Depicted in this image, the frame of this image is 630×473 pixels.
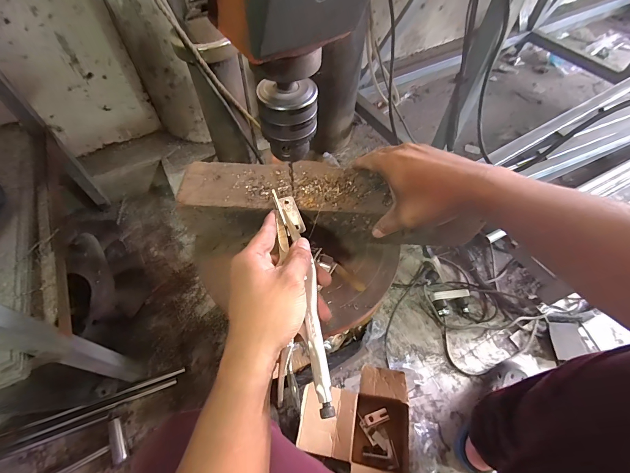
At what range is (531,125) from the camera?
5.281ft

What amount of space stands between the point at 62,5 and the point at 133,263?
0.73m

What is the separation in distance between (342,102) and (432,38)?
78.8 centimetres

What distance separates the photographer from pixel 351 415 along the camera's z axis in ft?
2.41

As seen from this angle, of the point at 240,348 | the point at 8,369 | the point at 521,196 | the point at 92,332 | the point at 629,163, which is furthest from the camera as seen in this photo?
the point at 629,163

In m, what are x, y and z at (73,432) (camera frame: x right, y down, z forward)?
(-0.618, 0.500, 0.770)

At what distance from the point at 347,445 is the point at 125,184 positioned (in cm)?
111.1

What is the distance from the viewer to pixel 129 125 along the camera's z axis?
1106 mm

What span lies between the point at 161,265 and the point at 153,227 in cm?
18.3

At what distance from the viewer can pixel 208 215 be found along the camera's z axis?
418mm

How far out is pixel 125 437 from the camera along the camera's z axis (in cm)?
76.6

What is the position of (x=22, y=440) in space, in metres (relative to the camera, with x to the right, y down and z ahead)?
(-0.743, 0.516, 0.761)

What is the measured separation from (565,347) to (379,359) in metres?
0.53

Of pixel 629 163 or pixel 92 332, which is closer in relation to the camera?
pixel 92 332

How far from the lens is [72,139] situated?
1036 millimetres

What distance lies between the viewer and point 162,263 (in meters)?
1.02

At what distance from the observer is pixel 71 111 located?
0.98 meters

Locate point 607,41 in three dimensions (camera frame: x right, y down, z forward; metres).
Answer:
(1.807, -1.210, 1.917)

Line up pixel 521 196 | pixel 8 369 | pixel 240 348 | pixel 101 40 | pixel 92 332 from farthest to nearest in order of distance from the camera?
pixel 101 40
pixel 92 332
pixel 8 369
pixel 521 196
pixel 240 348

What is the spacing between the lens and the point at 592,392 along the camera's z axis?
0.51 meters

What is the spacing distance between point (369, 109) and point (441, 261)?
0.68m

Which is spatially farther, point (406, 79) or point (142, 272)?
point (406, 79)

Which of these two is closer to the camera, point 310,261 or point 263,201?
point 310,261
